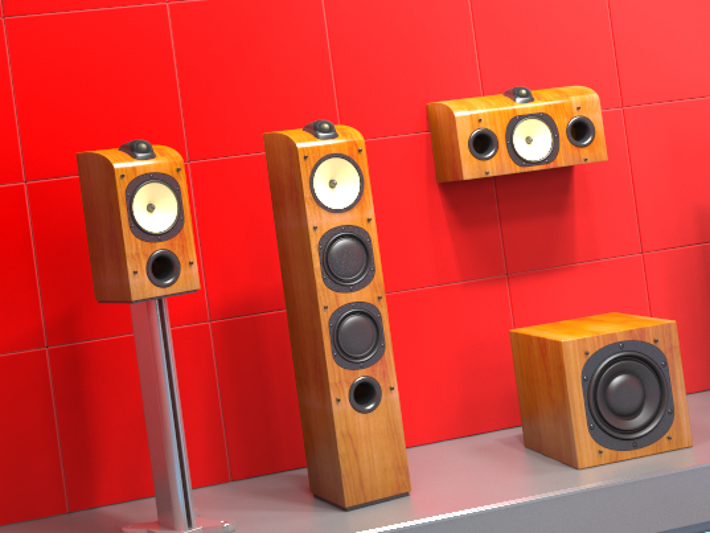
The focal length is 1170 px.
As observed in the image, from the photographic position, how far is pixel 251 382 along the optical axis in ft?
12.1

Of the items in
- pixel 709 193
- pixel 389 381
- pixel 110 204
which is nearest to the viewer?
pixel 110 204

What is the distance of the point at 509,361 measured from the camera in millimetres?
3928

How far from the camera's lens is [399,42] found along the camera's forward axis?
3785 millimetres

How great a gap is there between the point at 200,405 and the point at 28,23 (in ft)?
4.19

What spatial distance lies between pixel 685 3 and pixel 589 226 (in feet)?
2.82

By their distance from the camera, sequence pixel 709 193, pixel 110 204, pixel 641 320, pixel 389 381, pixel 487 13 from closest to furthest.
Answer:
1. pixel 110 204
2. pixel 389 381
3. pixel 641 320
4. pixel 487 13
5. pixel 709 193

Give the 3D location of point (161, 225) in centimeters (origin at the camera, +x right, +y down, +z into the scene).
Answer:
(-51, -11, 305)

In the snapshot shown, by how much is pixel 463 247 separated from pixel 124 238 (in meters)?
1.30

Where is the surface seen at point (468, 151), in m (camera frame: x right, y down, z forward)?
(0.35, -0.35, 3.62)

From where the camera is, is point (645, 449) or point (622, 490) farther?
point (645, 449)

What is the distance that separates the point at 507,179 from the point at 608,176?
372 millimetres

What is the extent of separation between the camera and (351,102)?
3744 millimetres

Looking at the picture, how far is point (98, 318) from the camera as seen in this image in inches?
139

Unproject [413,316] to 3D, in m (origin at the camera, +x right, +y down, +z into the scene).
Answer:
(0.19, 0.16, 3.83)

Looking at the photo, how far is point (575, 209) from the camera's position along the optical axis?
3.98 metres

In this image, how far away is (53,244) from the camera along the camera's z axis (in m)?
3.49

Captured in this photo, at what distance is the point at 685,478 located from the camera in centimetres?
322

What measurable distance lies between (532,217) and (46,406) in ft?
5.50

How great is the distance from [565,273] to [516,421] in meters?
0.52

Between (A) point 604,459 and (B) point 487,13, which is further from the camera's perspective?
(B) point 487,13

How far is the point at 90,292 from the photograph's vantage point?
3.53 m

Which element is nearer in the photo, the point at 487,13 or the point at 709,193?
the point at 487,13
